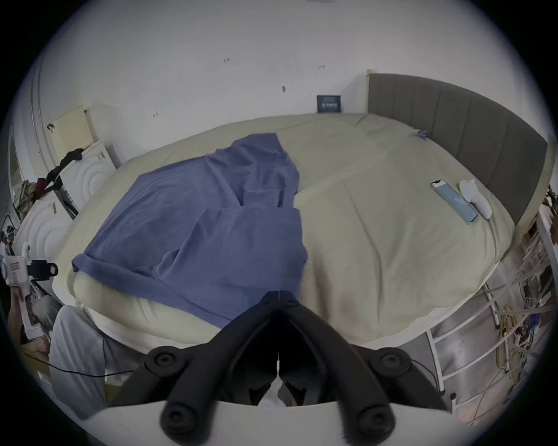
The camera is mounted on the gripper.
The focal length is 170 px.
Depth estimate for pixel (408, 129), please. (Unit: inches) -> around 18.7 in
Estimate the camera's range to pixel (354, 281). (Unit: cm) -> around 17.9 cm
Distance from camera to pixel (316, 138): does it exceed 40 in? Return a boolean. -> false
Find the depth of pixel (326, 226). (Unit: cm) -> around 24.2 cm
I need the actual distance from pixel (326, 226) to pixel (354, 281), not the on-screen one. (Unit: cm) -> around 9.3 cm
